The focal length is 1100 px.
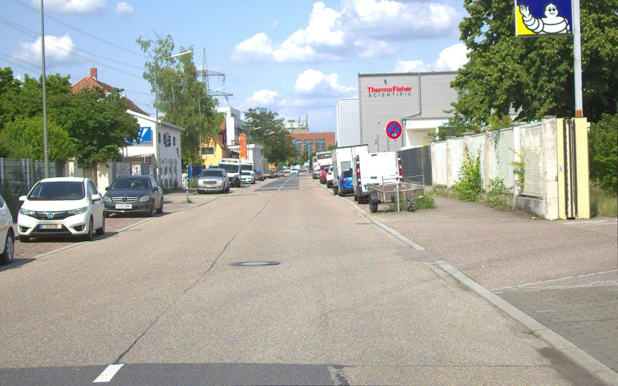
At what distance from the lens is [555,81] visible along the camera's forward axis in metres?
52.3

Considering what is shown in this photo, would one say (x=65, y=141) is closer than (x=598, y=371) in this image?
No

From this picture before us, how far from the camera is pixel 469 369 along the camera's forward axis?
8.47m

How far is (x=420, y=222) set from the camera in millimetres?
28246

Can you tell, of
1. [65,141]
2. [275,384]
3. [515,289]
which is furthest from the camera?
[65,141]

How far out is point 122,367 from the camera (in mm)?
8612

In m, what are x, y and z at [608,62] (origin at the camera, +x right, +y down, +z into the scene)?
(14.23, -5.93, 52.01)

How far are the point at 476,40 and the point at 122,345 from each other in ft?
165

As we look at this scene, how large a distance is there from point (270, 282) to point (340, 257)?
3.63 meters

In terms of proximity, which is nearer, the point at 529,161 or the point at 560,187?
the point at 560,187

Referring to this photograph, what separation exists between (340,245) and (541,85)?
111 feet

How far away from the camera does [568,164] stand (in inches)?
1059

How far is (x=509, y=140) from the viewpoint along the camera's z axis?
3397 centimetres

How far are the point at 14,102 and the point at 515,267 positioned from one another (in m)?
41.3

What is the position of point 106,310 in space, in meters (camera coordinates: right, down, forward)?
(-2.25, 1.35, 12.40)

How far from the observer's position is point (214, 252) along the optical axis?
20240 millimetres

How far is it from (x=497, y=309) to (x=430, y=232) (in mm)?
12320

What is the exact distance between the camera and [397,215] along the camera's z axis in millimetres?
32440

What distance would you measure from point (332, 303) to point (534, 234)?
10.7 m

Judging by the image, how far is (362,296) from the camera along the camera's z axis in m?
13.1

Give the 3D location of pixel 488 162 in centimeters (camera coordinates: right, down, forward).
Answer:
(618, -90, 3749)

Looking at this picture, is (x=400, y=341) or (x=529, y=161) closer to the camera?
(x=400, y=341)

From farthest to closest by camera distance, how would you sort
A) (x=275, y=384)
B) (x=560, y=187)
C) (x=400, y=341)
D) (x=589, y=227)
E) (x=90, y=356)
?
(x=560, y=187), (x=589, y=227), (x=400, y=341), (x=90, y=356), (x=275, y=384)
